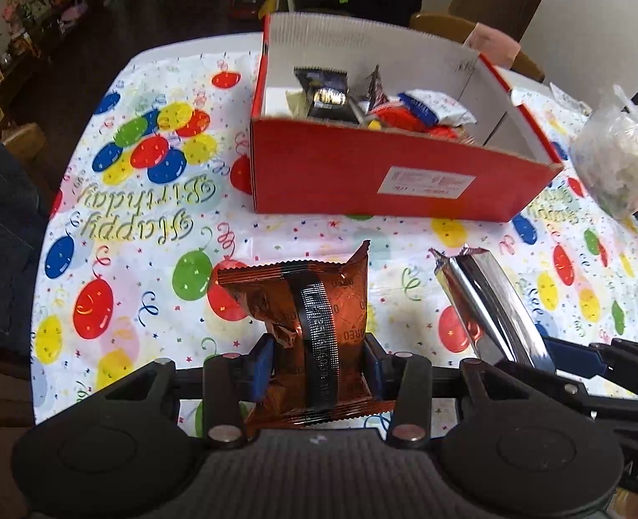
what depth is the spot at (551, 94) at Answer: 22.2 inches
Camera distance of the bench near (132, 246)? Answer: 9.5 inches
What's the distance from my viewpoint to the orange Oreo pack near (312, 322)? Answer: 5.1 inches
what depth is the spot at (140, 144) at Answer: 11.6 inches
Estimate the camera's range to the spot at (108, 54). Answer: 62.9 inches
